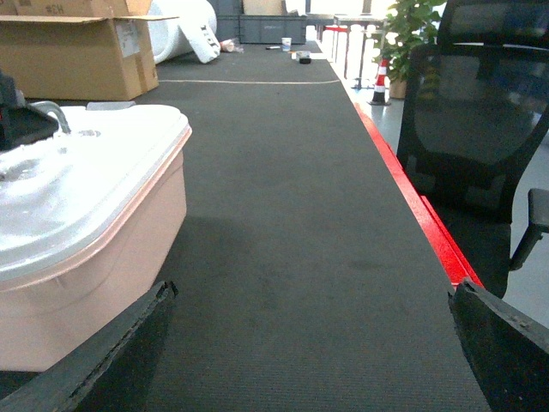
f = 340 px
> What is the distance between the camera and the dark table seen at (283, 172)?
69 cm.
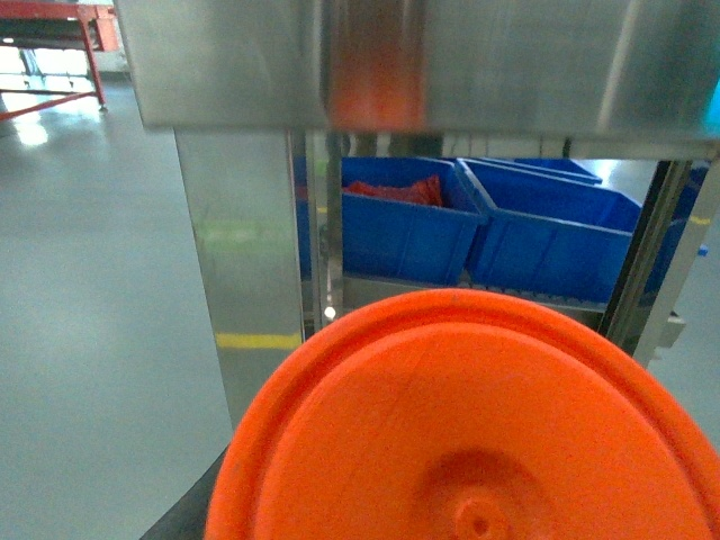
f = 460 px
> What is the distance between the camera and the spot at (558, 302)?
95 cm.
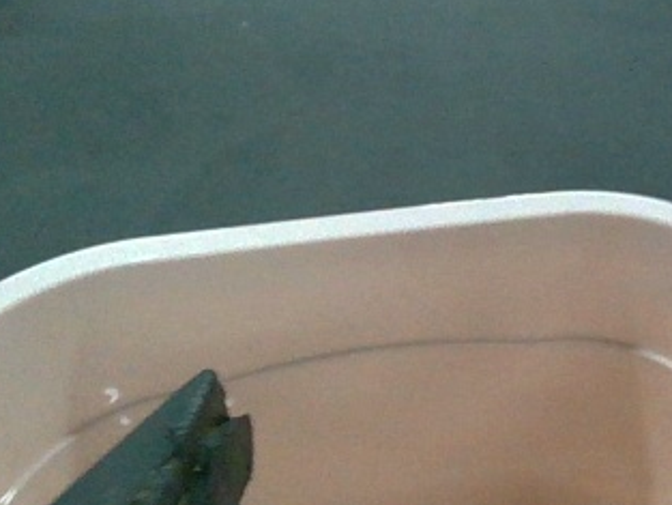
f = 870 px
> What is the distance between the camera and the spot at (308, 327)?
26 cm.
